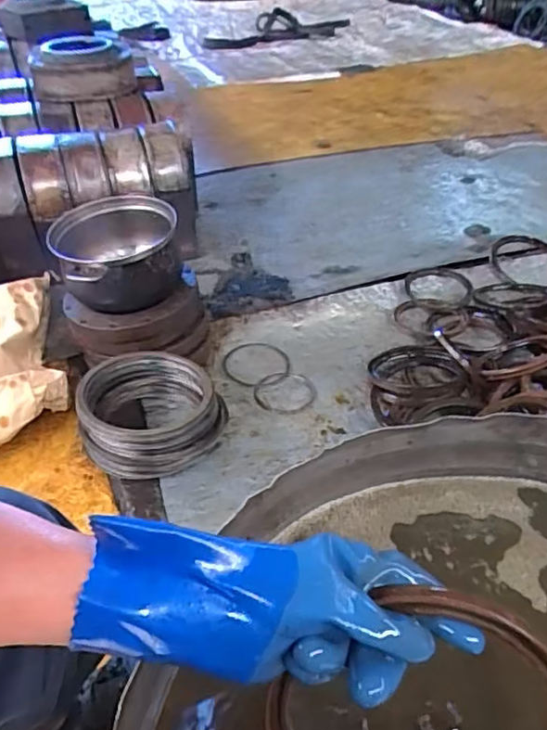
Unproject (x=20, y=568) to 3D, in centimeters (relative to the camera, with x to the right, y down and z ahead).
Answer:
(-13.7, 11.1, 32.1)

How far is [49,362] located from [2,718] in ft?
2.739

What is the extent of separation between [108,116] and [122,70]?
6.25 inches

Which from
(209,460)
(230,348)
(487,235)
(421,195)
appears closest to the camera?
(209,460)

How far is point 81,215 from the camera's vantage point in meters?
1.109

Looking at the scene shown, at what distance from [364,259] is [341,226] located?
0.227m

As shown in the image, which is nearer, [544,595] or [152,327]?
[544,595]

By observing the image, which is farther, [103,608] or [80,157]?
[80,157]

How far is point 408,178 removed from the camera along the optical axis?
6.358 ft

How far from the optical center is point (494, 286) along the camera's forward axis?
136.7 centimetres

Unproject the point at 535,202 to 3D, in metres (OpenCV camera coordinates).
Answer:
(0.810, -0.500, 1.840)

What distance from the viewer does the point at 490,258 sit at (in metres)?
1.482

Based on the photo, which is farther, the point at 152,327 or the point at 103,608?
the point at 152,327

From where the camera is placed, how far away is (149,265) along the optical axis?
3.250 ft

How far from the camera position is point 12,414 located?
96.9 cm

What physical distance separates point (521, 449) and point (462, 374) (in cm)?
50.6

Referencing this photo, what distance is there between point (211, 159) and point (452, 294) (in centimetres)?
111.3

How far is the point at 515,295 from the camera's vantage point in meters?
1.333

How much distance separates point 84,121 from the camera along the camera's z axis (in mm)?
1654

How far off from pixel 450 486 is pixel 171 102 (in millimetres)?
1471

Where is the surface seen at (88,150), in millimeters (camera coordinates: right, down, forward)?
(-411, -476, 1355)

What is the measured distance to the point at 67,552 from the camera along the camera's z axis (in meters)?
0.332

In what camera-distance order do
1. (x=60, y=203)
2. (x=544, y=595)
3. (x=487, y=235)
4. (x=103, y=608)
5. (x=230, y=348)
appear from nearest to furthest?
(x=103, y=608) < (x=544, y=595) < (x=230, y=348) < (x=60, y=203) < (x=487, y=235)
